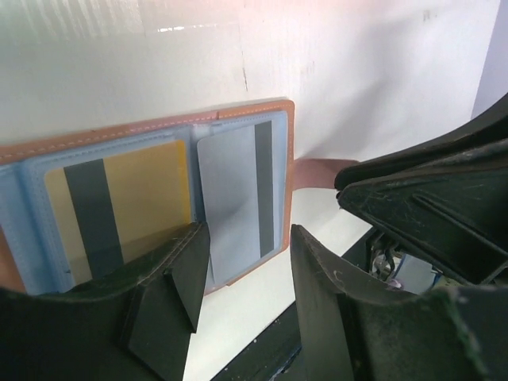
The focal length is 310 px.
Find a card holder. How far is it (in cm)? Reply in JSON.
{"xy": [85, 209], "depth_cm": 11.4}
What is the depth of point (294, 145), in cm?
20.0
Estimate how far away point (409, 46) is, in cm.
27.7
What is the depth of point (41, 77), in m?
0.098
